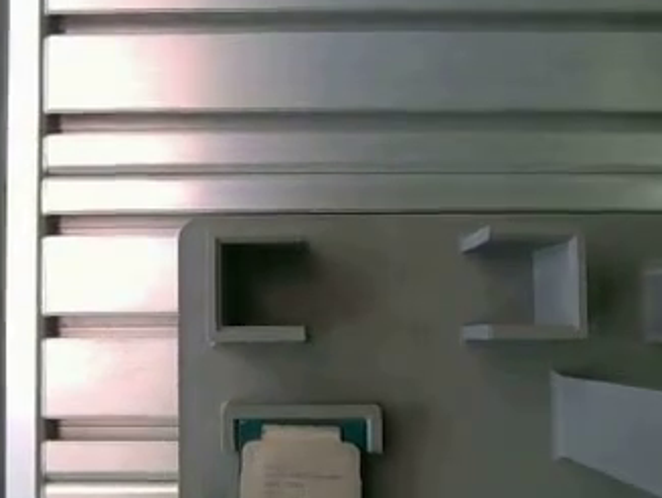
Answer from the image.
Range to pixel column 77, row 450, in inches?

11.8

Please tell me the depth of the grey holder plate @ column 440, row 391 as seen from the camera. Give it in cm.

30.5

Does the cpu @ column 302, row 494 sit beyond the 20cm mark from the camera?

yes

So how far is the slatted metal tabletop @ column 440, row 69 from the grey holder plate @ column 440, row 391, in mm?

125

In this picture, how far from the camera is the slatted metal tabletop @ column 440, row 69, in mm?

323

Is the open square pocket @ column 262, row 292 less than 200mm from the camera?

no

